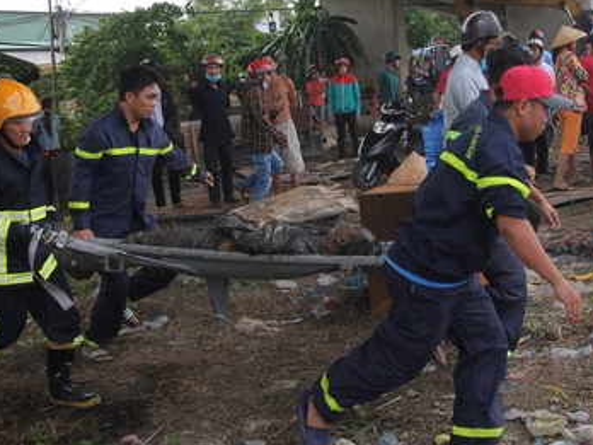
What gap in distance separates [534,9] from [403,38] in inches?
137

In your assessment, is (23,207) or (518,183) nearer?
(518,183)

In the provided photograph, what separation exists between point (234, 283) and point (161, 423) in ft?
7.79

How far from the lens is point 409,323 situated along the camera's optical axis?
3.43 metres

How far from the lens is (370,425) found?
4.03m

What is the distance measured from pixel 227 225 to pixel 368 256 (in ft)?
3.02

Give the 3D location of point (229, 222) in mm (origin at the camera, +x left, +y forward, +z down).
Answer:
(371, 4967, -4)

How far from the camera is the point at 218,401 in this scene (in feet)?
14.8

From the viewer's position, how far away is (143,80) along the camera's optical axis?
4.74 meters

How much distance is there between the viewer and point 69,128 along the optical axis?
1414 centimetres

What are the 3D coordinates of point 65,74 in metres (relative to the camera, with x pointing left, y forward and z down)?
(4.82, 18.71, -3.12)

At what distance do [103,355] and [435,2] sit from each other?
35172 millimetres

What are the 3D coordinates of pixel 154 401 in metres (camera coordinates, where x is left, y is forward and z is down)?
(0.71, 4.61, 0.90)

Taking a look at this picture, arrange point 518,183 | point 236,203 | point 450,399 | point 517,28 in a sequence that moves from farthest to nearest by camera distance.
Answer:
1. point 517,28
2. point 236,203
3. point 450,399
4. point 518,183

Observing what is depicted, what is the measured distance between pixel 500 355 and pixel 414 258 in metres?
0.52

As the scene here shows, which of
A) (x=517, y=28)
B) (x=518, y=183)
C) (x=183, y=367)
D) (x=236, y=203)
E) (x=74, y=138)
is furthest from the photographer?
(x=517, y=28)

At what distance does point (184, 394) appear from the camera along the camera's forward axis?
4.66 m

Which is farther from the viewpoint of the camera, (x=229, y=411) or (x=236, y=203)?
(x=236, y=203)

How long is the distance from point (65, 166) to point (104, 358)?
5.28 meters

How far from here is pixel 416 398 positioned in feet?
14.0

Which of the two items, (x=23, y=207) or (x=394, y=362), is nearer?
(x=394, y=362)

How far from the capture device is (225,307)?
458 centimetres

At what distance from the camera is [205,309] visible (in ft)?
20.7
